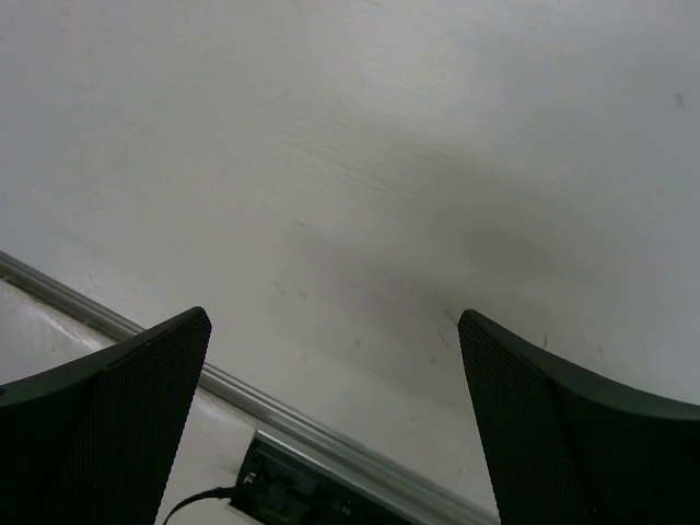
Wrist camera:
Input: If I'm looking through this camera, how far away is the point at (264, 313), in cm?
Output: I'd say 32.2 cm.
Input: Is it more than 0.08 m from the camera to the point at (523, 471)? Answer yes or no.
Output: yes
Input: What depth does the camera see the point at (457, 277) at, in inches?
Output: Somewhere near 10.3 in.
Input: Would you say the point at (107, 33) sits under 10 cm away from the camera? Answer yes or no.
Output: no
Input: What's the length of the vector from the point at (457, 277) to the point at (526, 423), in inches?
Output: Best guess: 6.8 in.
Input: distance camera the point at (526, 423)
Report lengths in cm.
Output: Close to 9.4 cm.
